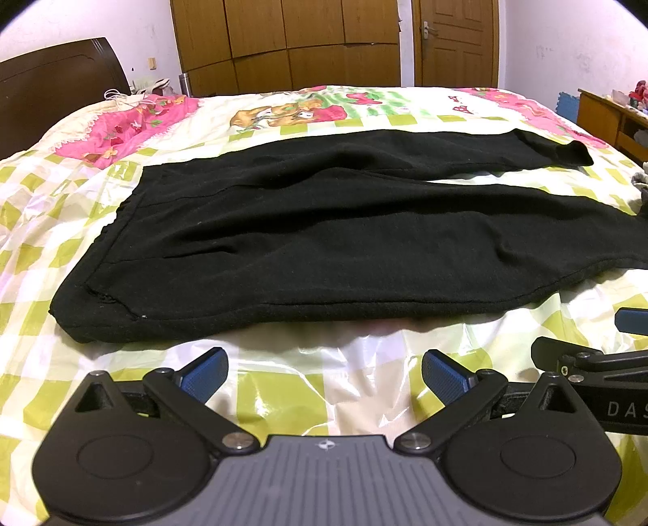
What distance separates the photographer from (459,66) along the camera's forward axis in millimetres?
2200

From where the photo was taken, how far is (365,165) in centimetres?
33.6

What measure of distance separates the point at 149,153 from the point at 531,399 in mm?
708

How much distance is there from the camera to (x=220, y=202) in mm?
317

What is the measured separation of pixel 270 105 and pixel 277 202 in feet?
2.44

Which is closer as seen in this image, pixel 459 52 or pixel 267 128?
pixel 267 128

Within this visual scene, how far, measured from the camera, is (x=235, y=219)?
0.944 ft

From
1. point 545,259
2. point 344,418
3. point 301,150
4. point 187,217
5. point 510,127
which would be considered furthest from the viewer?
point 510,127

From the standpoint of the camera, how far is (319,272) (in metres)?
0.23

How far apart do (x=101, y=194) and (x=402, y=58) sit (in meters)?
2.83

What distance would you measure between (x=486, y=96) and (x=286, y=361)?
1274mm

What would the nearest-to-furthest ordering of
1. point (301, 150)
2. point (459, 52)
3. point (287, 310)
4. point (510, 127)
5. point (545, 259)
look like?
point (287, 310), point (545, 259), point (301, 150), point (510, 127), point (459, 52)

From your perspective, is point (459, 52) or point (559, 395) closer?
point (559, 395)

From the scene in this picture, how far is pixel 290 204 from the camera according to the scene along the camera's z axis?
29.5cm

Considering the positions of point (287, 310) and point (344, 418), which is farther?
point (287, 310)

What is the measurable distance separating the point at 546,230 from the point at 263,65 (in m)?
2.35

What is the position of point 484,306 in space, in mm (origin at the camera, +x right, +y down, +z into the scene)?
(110, 20, 189)

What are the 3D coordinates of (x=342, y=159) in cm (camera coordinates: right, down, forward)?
(1.9, -14.1, 33.8)

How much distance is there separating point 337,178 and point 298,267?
0.14 m

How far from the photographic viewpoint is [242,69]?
1854mm

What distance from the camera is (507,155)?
38.2cm

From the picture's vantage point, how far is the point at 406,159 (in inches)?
14.37

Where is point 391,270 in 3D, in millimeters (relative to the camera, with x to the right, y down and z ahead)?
(50, -6, 231)
